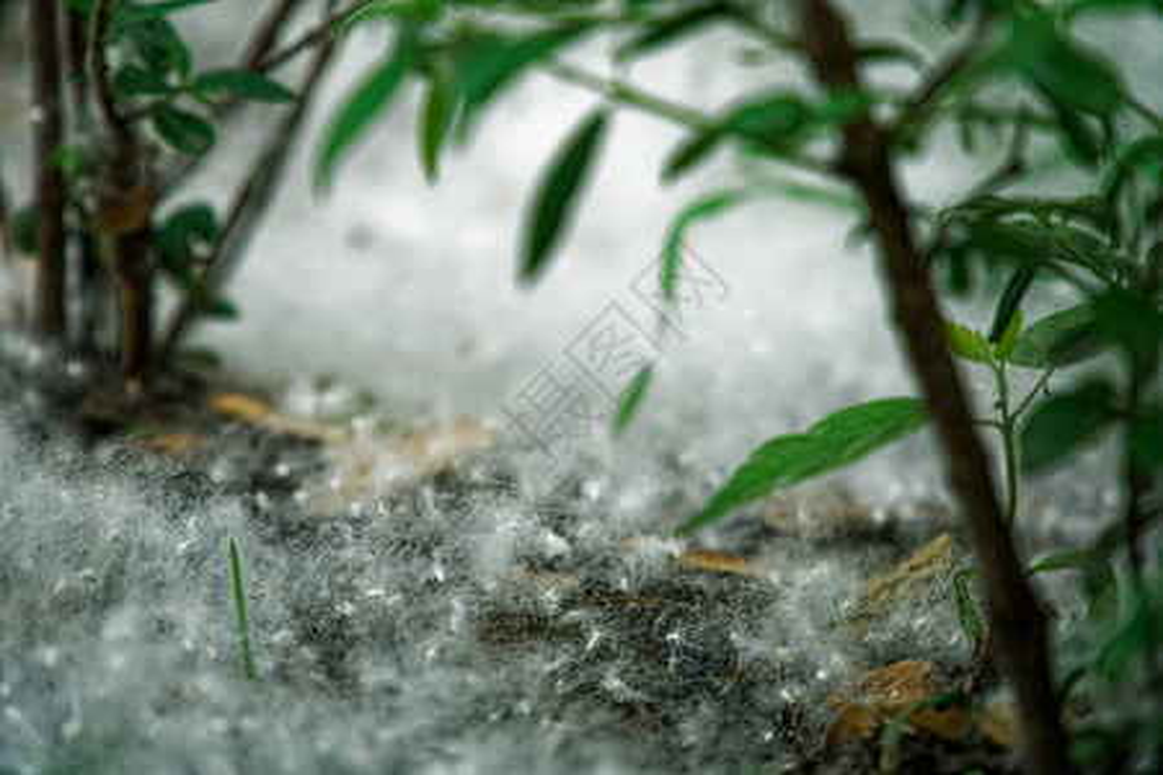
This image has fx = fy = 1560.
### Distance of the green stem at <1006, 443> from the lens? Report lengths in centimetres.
Approx. 36.1 centimetres

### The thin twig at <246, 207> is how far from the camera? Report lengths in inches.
Approx. 21.9 inches

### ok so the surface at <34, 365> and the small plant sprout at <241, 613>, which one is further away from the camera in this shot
The surface at <34, 365>

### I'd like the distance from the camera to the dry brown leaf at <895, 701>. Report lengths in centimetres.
Approx. 39.0 centimetres

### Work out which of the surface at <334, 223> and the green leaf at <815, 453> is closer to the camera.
The green leaf at <815, 453>

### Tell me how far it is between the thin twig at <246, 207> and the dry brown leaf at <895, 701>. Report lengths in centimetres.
Approx. 29.5 centimetres

